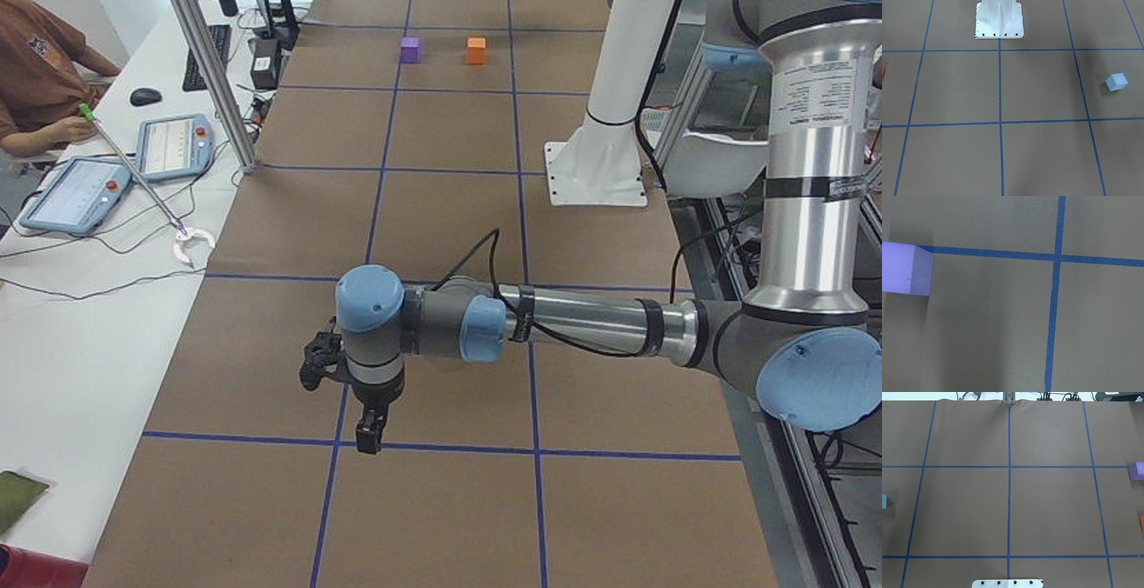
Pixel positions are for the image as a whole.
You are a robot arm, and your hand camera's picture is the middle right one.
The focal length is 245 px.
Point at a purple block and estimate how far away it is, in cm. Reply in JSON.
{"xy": [897, 267], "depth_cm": 29.6}
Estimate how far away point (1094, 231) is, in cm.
35.7
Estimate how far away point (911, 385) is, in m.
0.356
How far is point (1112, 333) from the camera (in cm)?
35.6
